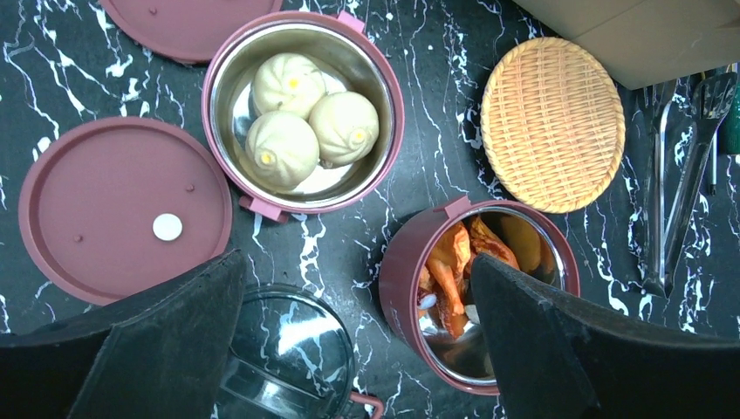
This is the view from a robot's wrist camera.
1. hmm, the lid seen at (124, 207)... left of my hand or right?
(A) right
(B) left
B
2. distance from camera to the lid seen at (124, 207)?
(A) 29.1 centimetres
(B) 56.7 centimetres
A
